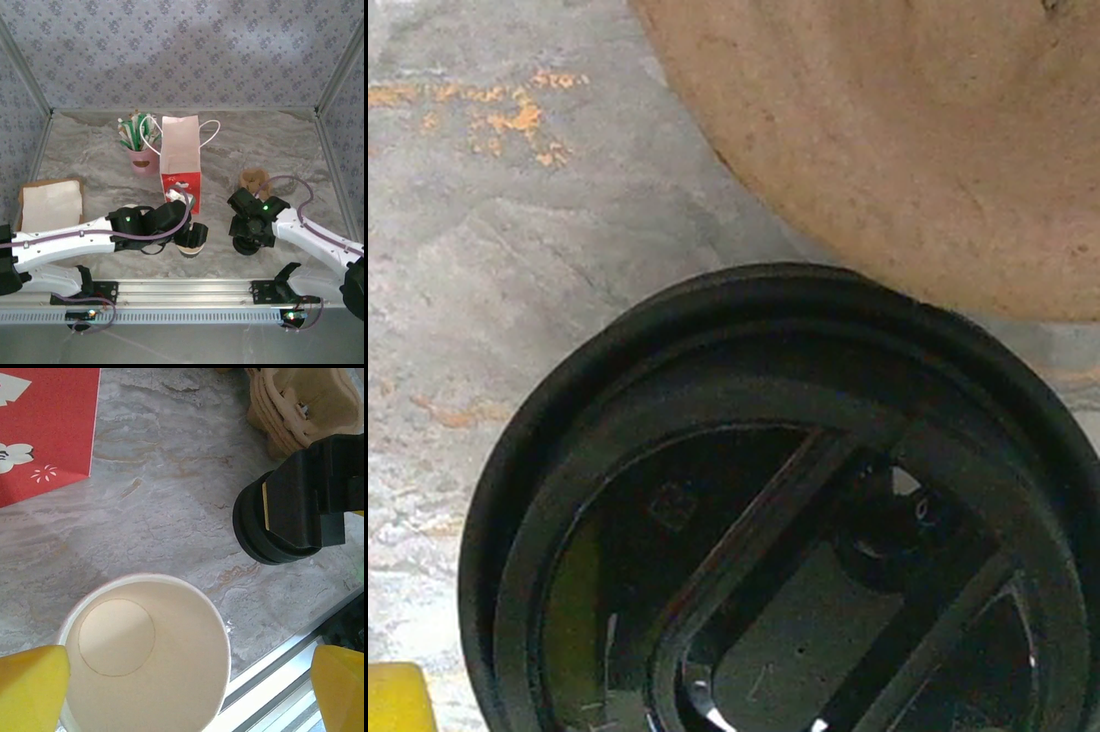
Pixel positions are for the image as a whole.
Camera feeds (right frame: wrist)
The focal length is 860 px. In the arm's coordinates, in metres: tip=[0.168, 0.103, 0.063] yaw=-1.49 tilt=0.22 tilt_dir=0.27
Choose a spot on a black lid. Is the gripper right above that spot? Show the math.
Black lid: pixel (795, 583)
Spot straight below the gripper: (798, 651)
Offset right in the image ≈ 0.000 m
Offset up in the image ≈ 0.009 m
Image right, in the arm's axes = (cos(yaw), sin(yaw)) = (cos(-1.49), sin(-1.49)) = (0.081, -0.997)
Image up, in the arm's axes = (-sin(yaw), cos(yaw)) = (0.997, 0.081)
Move = offset right × image right + offset up × image up = 0.000 × (0.081, -0.997) + 0.009 × (0.997, 0.081) = (0.009, 0.001) m
Goal = tip + move = (0.168, 0.103) + (0.009, 0.001) = (0.177, 0.104) m
Distance to move = √(0.009² + 0.001²) = 0.009 m
Lined up (within 0.02 m)? 0.009 < 0.02, so yes
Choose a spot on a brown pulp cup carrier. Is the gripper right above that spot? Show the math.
Brown pulp cup carrier: pixel (1045, 43)
Spot straight below the gripper: (798, 651)
Offset right in the image ≈ 0.031 m
Offset up in the image ≈ 0.071 m
Image right, in the arm's axes = (cos(yaw), sin(yaw)) = (cos(-1.49), sin(-1.49)) = (0.081, -0.997)
Image up, in the arm's axes = (-sin(yaw), cos(yaw)) = (0.997, 0.081)
Move = offset right × image right + offset up × image up = 0.031 × (0.081, -0.997) + 0.071 × (0.997, 0.081) = (0.073, -0.025) m
Goal = tip + move = (0.168, 0.103) + (0.073, -0.025) = (0.241, 0.078) m
Distance to move = √(0.073² + (-0.025)²) = 0.077 m
Lined up (within 0.02 m)? 0.077 ≥ 0.02, so no
